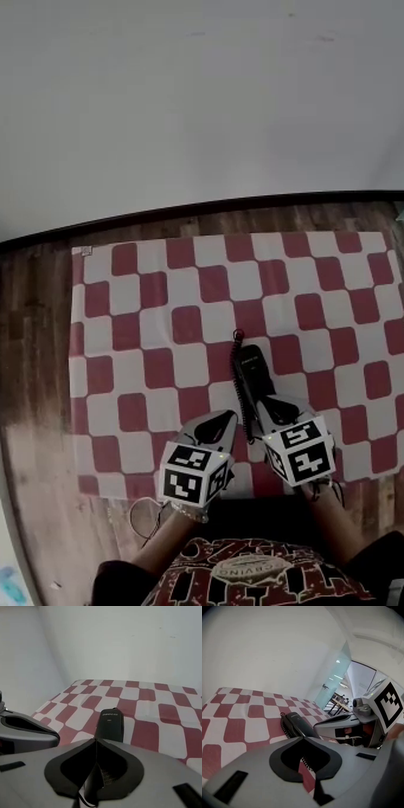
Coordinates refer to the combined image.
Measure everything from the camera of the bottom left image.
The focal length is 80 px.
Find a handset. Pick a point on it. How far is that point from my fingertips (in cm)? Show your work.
Where the fingertips would meet: pixel (91, 736), depth ≈ 10.7 cm
Handset: pixel (109, 725), depth ≈ 15.2 cm
Forward = object depth − fingertip depth = 15.2 − 10.7 = 4.5 cm
Right of the fingertips ≈ 3.2 cm
Down from the fingertips ≈ -0.1 cm
Straight-line distance = √(forward² + right² + down²) = √(4.5² + 3.2² + (-0.1)²) = 5.5 cm
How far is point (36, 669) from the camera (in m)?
1.033
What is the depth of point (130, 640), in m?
0.670
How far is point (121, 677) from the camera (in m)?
0.955
